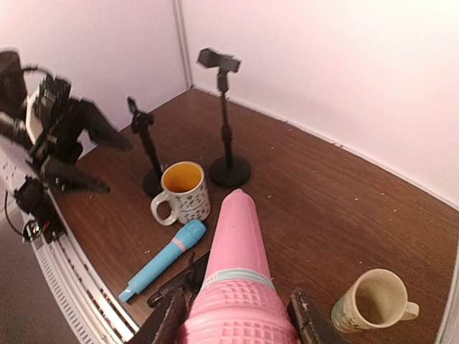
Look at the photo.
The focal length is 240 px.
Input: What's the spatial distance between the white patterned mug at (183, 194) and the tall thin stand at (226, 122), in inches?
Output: 7.3 inches.
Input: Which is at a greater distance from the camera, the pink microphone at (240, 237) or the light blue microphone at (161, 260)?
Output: The light blue microphone.
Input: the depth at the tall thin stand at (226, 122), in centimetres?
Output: 52.5 centimetres.
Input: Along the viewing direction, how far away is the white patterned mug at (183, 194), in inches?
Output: 17.8 inches.
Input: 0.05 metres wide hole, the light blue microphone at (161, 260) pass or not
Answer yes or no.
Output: Yes.
